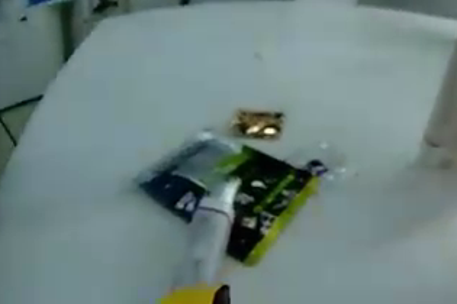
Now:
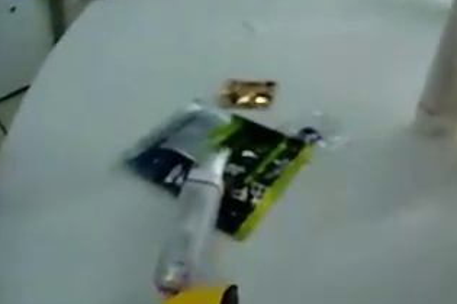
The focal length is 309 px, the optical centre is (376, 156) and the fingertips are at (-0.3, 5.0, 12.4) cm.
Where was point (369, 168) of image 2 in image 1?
[374, 200]
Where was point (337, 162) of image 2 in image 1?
[344, 194]
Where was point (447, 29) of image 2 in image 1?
[451, 63]
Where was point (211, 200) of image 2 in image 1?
[221, 227]
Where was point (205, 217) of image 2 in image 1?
[216, 244]
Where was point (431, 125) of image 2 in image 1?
[435, 158]
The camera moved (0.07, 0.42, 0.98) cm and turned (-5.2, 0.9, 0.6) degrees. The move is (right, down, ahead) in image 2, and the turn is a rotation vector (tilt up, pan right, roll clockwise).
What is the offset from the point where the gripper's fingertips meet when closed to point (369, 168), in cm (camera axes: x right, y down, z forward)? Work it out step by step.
In image 1: (374, 200)
Lens distortion: small
Corrected for the turn = (374, 200) rotated by (5.2, -0.9, -0.6) degrees = (369, 172)
Parallax in y = 172 - 168 = 4 px, too small to triangulate
Estimated depth: about 28.8 cm
Right of the camera = (x - centre x) * depth / focal length = (369 - 376) * 28.8 / 309 = -0.7 cm
Down from the camera = (y - centre y) * depth / focal length = (168 - 156) * 28.8 / 309 = 1.1 cm
Offset = (right, down, depth) - fingertips = (-0.7, 1.1, 28.8) - (-0.3, 5.0, 12.4) = (-0.4, -3.9, 16.4) cm
Between the fingers? no
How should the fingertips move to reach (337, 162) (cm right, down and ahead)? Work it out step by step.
In image 1: (344, 194)
Lens distortion: small
Corrected for the turn = (344, 194) rotated by (5.2, -0.9, -0.6) degrees = (340, 166)
Parallax in y = 166 - 162 = 4 px, too small to triangulate
Estimated depth: about 28.4 cm
Right of the camera = (x - centre x) * depth / focal length = (337 - 376) * 28.4 / 309 = -3.6 cm
Down from the camera = (y - centre y) * depth / focal length = (162 - 156) * 28.4 / 309 = 0.6 cm
Offset = (right, down, depth) - fingertips = (-3.6, 0.6, 28.4) - (-0.3, 5.0, 12.4) = (-3.3, -4.4, 16.0) cm
Between the fingers? no
